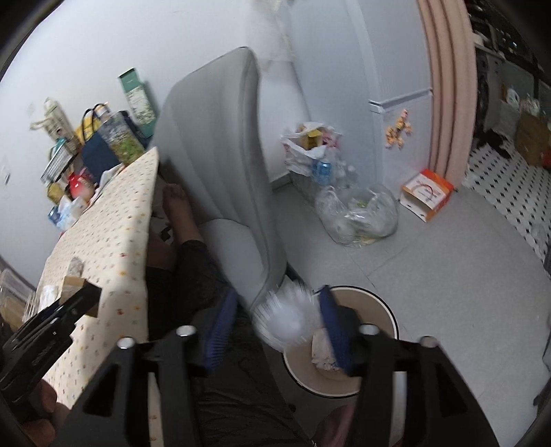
I'm trying to tell which is farther from the camera, the bin at pixel (x=385, y=309) or the spot at pixel (x=326, y=379). Answer in a sentence.
The spot at pixel (x=326, y=379) is the farther one.
Can you tell if the spot at pixel (x=391, y=164) is more than 40 cm away from the camera? Reply YES or NO.
YES
What's the distance between the bin at pixel (x=385, y=309) and the spot at pixel (x=216, y=75)? Measure in cm. Tell me briefly.
About 60.2 cm.
Would you say the spot at pixel (x=315, y=85) or the spot at pixel (x=402, y=102) is farther from the camera? Tell me briefly.
Probably the spot at pixel (x=315, y=85).
I'm trying to tell which is farther from the camera, the spot at pixel (x=423, y=218) or the spot at pixel (x=216, y=75). Answer in a sentence.
That's the spot at pixel (x=423, y=218).
